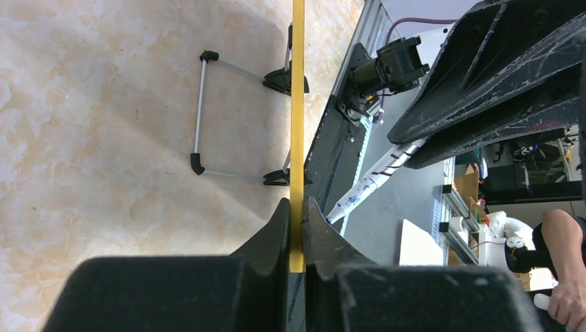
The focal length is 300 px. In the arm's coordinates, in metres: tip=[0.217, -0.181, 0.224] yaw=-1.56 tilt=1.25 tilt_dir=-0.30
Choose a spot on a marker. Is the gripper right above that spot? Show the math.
Marker: at (391, 162)
Going straight down, the gripper lands at: (155, 225)
Gap right in the image: about 0.029 m
Gap up in the image: about 0.020 m
Image right, in the arm's axes = (cos(yaw), sin(yaw)) = (cos(-1.56), sin(-1.56)) = (0.011, -1.000)
Image up, in the arm's axes = (-sin(yaw), cos(yaw)) = (1.000, 0.011)
Move = gap right * image right + gap up * image up = 0.029 * (0.011, -1.000) + 0.020 * (1.000, 0.011) = (0.020, -0.029) m
Target = tip + move = (0.217, -0.181) + (0.020, -0.029) = (0.237, -0.210) m
Distance to move = sqrt(0.020^2 + (-0.029)^2) = 0.035 m
Lined up (within 0.02 m)? 0.035 >= 0.02, so no
